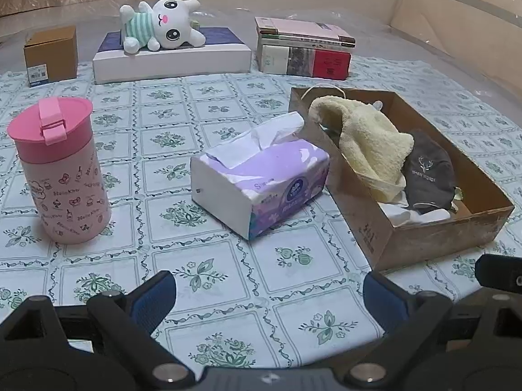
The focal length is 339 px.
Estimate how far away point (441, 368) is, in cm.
5.6
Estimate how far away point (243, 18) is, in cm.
128.5
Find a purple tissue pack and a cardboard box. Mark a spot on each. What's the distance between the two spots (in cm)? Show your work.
Purple tissue pack: pixel (265, 184), depth ≈ 33.7 cm
Cardboard box: pixel (387, 243), depth ≈ 32.0 cm
Gap in the image plane ≈ 13.5 cm
Depth gap = 33.7 - 32.0 = 1.7 cm
Distance = sqrt(gap in the image plane^2 + depth gap^2) = sqrt(13.5^2 + 1.7^2) = 13.6 cm
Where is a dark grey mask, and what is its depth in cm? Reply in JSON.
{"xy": [428, 177], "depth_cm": 40.1}
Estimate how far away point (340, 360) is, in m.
0.275
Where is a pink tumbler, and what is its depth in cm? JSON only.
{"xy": [62, 175], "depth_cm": 27.9}
